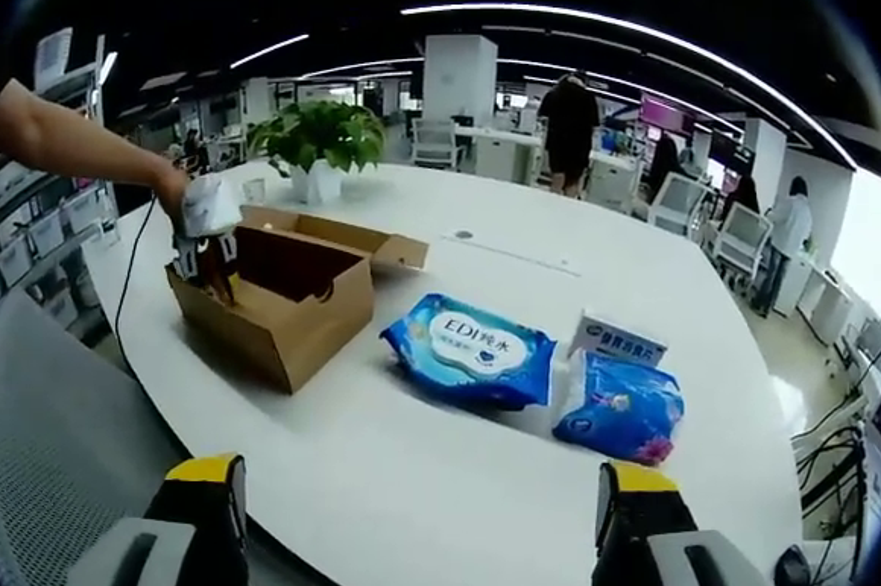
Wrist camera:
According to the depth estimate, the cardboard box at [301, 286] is four hundred forty-eight millimetres from the camera.
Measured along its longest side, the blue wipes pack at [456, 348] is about one hundred seventy-one millimetres.
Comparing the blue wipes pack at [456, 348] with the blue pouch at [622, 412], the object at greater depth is the blue wipes pack.
